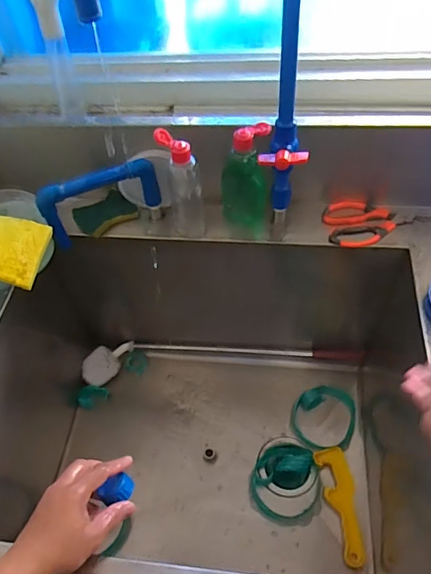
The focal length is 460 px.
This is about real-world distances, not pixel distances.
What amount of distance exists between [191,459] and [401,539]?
39.1 centimetres

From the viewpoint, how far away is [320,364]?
1022 mm

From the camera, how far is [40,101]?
764 mm

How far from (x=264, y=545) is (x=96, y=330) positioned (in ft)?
1.80

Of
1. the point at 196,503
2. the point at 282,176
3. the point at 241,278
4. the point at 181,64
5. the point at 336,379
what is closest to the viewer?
the point at 282,176

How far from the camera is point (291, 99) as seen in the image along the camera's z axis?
23.37 inches

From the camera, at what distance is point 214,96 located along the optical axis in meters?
0.75

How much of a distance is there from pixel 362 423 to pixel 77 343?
0.62m

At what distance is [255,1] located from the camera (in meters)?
0.86

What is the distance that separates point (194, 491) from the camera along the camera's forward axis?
0.87 metres

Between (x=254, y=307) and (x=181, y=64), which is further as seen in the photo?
(x=254, y=307)

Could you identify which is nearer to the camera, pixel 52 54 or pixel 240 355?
pixel 52 54

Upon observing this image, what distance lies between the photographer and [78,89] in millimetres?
734

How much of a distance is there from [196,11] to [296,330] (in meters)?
0.69

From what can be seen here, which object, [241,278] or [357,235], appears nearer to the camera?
[357,235]

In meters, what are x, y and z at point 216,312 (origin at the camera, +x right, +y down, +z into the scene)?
(0.002, 0.062, 1.106)

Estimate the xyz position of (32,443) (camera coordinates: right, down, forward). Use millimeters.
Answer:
(-348, 297, 858)

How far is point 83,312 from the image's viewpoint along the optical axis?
99.9cm

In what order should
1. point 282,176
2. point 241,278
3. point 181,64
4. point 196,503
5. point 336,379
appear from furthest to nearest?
1. point 241,278
2. point 336,379
3. point 196,503
4. point 181,64
5. point 282,176

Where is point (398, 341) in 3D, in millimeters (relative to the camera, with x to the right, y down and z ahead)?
(326, 98, 832)

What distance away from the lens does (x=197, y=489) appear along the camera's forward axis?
34.31 inches

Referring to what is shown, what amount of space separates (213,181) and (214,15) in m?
0.32

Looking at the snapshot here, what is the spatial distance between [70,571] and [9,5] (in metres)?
0.88
